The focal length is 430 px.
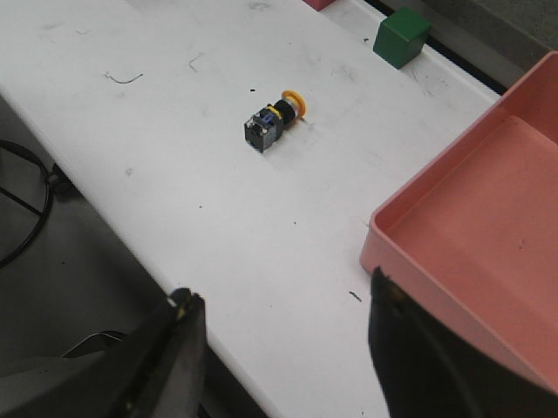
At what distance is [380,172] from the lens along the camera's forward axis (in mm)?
512

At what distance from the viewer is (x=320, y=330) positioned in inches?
16.89

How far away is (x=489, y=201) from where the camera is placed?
493 mm

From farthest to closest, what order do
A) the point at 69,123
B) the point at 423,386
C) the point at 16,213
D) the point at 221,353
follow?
the point at 16,213
the point at 69,123
the point at 221,353
the point at 423,386

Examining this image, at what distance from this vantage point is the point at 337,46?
59.9 cm

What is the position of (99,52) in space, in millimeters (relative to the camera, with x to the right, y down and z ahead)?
(-235, -194, 575)

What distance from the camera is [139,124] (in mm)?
527

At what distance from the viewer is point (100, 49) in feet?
1.898

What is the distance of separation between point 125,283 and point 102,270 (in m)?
0.078

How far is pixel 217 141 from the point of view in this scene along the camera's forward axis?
52.2 cm

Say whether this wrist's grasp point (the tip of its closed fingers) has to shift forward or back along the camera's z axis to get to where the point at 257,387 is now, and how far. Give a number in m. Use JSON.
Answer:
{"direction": "forward", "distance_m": 0.287}

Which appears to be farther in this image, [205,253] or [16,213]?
[16,213]

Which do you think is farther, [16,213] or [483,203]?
[16,213]

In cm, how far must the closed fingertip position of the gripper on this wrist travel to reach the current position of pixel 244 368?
32.3

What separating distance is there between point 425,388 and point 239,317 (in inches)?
14.62

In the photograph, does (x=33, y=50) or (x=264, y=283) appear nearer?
(x=264, y=283)

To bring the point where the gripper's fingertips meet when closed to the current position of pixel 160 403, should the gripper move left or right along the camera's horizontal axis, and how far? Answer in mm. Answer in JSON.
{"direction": "left", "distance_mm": 25}

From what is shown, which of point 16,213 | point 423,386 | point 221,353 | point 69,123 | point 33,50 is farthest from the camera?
point 16,213

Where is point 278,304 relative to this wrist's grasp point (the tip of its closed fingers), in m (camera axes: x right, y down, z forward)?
(-0.001, 0.076, 0.322)

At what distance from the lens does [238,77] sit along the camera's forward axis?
1.864 feet

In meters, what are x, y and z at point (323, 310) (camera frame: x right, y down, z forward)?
(0.048, 0.114, 0.438)

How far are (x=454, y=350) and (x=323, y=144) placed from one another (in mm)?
461

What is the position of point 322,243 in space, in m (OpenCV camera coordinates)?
(0.050, 0.049, 0.471)

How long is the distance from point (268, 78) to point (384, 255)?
29.9 centimetres

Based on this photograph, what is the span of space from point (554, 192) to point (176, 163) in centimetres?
44.0

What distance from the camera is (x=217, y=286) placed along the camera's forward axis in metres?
0.444

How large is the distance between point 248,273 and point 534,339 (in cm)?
29.0
